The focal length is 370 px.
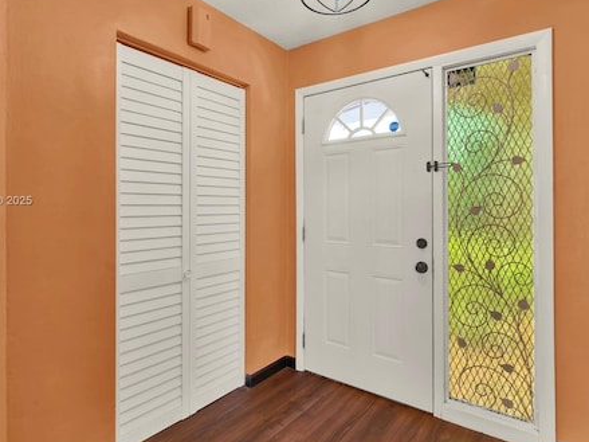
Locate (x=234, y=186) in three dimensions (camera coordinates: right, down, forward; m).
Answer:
(-0.42, -0.25, 2.51)

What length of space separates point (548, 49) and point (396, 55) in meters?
0.82

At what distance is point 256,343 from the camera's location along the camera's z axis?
2690 millimetres

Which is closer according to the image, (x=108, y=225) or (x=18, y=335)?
(x=18, y=335)

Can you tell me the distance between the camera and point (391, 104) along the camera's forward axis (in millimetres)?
2347

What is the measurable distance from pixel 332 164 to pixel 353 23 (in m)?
0.96

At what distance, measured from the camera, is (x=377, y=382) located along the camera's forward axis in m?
2.49

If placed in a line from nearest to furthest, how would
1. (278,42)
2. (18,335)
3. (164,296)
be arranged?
1. (18,335)
2. (164,296)
3. (278,42)

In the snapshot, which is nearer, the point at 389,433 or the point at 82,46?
the point at 82,46

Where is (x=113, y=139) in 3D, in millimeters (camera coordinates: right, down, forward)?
(-889, -405, 1763)

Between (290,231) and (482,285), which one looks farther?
(290,231)

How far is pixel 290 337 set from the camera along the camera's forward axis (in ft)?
9.53

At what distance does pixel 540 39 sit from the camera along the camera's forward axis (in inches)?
72.7

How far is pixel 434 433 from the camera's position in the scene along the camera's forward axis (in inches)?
82.6

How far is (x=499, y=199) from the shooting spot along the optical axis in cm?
203

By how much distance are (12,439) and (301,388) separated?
5.35 feet

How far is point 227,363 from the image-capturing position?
2.50 m

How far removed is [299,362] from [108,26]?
2.49 meters

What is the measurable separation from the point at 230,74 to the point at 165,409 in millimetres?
2063

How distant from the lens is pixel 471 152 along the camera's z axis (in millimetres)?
2098

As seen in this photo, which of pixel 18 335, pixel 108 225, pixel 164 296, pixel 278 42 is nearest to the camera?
pixel 18 335

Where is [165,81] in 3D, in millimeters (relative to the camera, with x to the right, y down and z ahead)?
(-734, -798, 2033)

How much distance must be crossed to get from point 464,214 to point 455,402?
1097 mm
